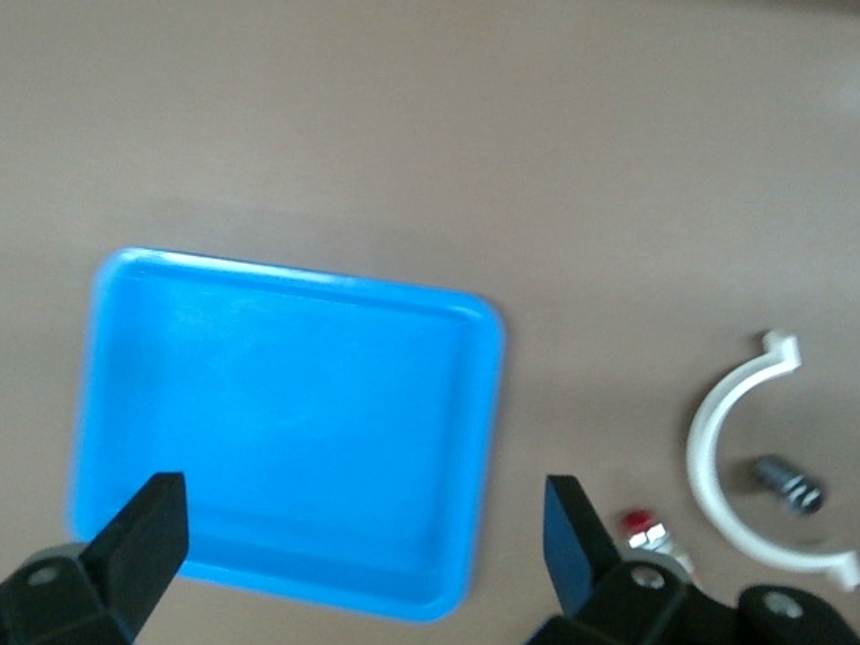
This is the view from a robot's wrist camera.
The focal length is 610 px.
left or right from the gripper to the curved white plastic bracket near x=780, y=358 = right
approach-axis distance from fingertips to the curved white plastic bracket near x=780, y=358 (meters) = 0.294
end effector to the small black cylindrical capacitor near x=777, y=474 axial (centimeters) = 28.0
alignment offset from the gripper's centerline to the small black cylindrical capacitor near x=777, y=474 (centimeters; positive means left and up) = -29.1, -11.0
